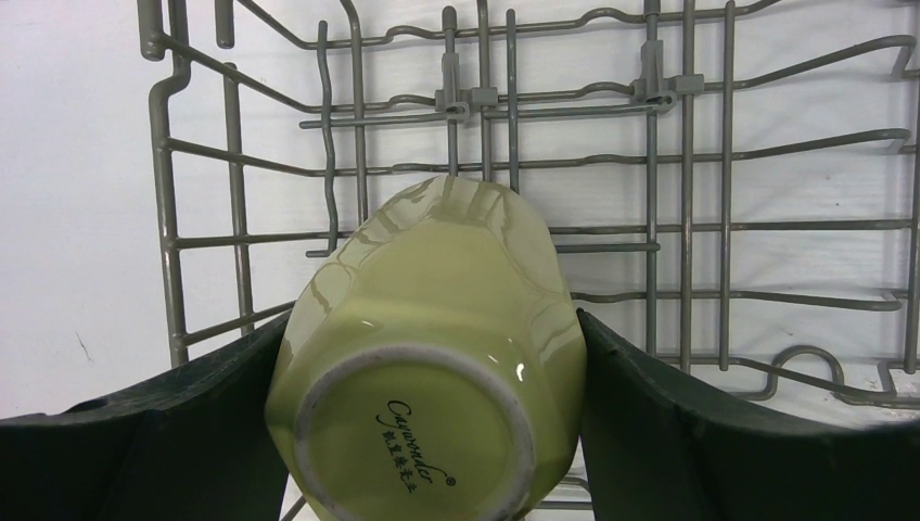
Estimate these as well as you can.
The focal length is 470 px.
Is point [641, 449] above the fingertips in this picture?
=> no
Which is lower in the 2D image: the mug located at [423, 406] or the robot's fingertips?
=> the mug located at [423, 406]
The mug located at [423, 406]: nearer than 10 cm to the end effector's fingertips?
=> yes
